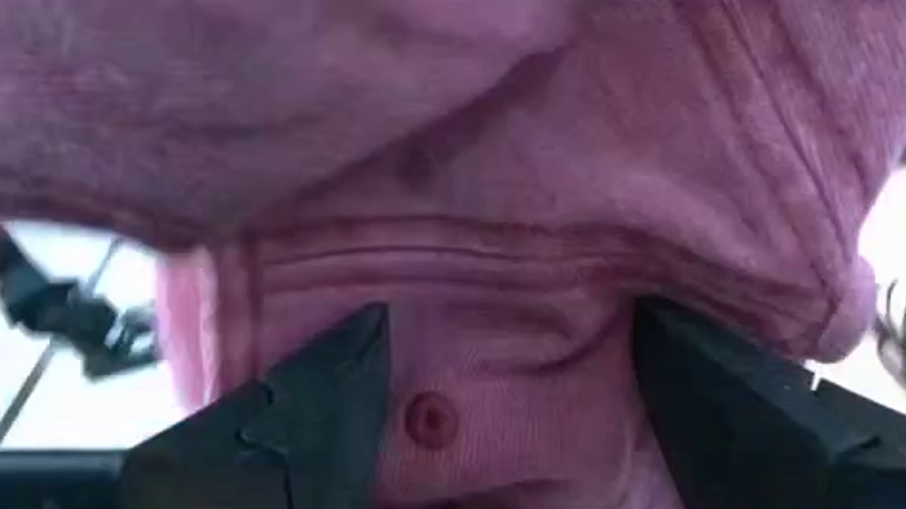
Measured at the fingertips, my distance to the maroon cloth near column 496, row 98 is 0.040m.
